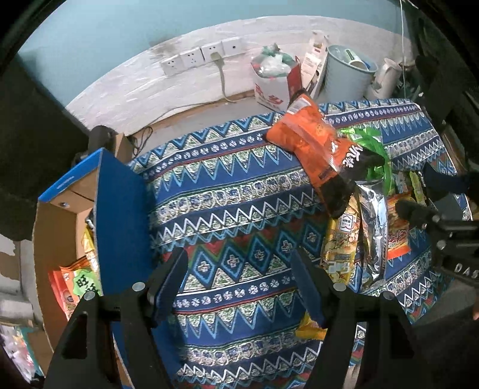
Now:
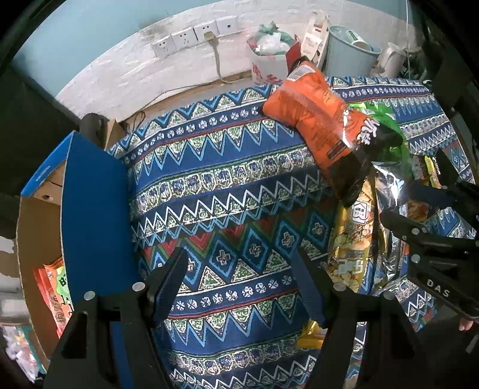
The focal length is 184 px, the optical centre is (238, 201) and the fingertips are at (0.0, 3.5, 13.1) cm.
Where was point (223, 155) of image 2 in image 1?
[232, 175]
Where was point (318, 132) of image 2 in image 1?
[311, 158]
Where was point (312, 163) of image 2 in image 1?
[308, 183]
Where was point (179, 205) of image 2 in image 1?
[196, 217]
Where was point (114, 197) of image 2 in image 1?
[135, 209]
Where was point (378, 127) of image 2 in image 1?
[362, 152]
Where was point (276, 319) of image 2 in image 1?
[277, 313]
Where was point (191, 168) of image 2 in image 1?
[206, 186]
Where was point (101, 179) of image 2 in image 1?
[126, 192]
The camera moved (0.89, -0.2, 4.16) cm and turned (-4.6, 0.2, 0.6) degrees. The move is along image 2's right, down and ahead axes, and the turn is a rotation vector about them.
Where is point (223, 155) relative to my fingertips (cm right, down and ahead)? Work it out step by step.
In image 1: (232, 175)
Lens distortion: small
With the camera's turn undone = (232, 175) rotated by (4.6, -0.2, -0.6) degrees = (231, 160)
Disparity in x = 231 − 223 = 8 px, too small to triangulate
Estimated depth ≈ 21.5 cm
Right of the camera ≈ -1.8 cm
Down from the camera ≈ -5.6 cm
From the fingertips = (right, down, depth) − fingertips = (-1.8, -5.6, 21.5) − (0.0, 3.5, 13.1) = (-1.8, -9.1, 8.4) cm
Would closing now pinch that exact spot? no
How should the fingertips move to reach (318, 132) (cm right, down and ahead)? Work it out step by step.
In image 1: (311, 158)
Lens distortion: too large to triangulate
Estimated depth ≈ 15.8 cm
Right of the camera ≈ 7.8 cm
Down from the camera ≈ -6.7 cm
From the fingertips = (right, down, depth) − fingertips = (7.8, -6.7, 15.8) − (0.0, 3.5, 13.1) = (7.8, -10.2, 2.7) cm
Would closing now pinch that exact spot? no
